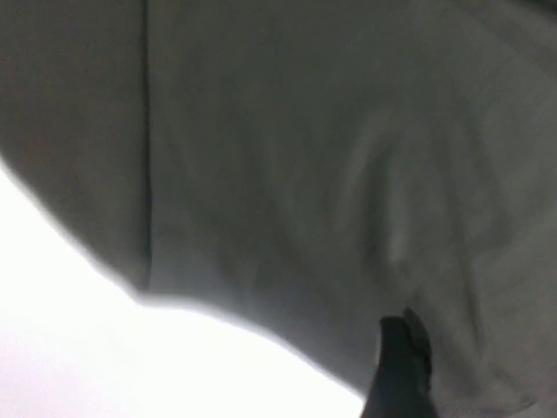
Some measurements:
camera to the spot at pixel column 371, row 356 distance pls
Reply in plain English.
Judging by eye, the spot at pixel column 371, row 356 is 12.7 inches from the camera.
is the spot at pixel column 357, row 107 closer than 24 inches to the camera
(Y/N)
Y
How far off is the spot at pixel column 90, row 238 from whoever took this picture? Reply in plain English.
From the lens, the spot at pixel column 90, row 238 is about 12.4 inches away.
